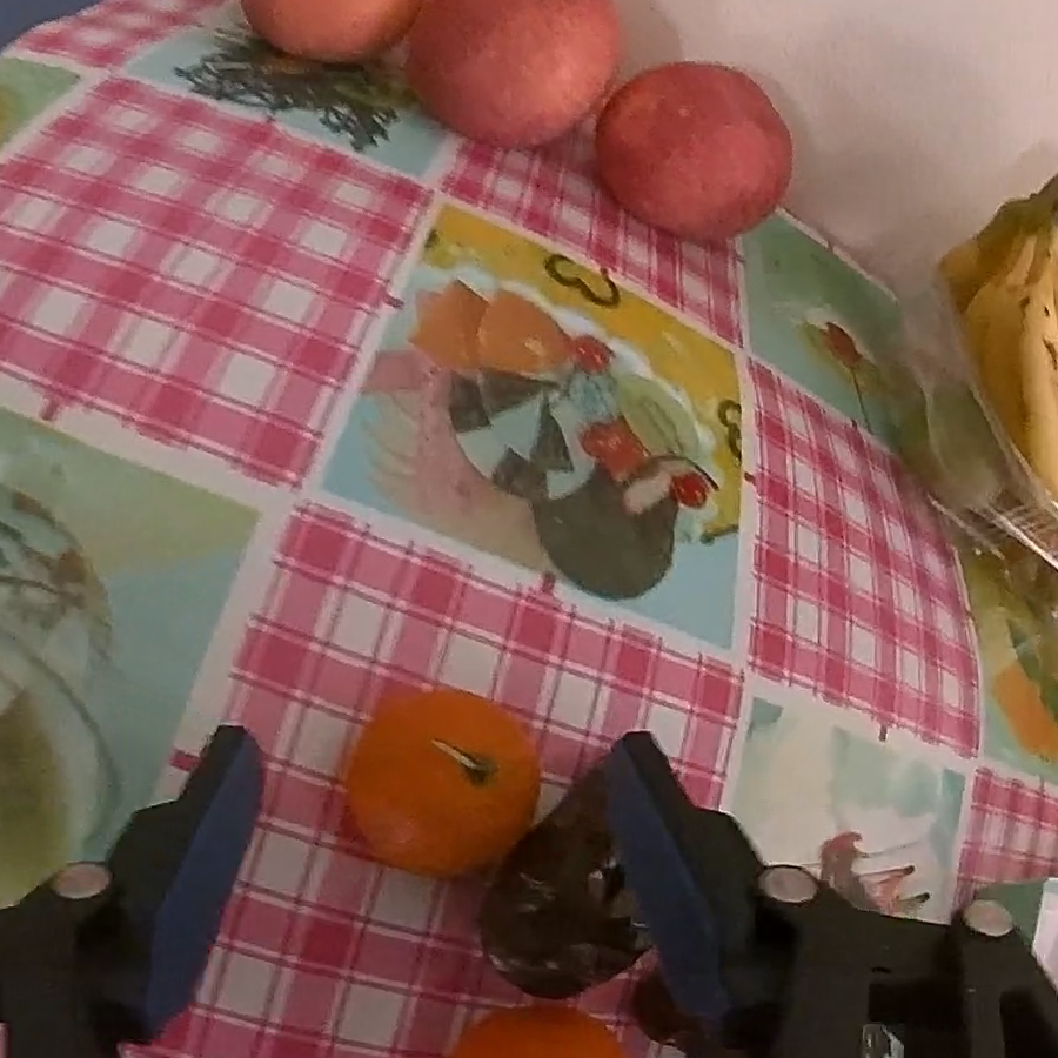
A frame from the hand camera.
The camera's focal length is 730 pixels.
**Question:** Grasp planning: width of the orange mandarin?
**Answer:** 36 millimetres

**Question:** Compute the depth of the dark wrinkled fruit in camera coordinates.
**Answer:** 115 millimetres

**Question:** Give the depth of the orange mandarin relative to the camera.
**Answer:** 120 millimetres

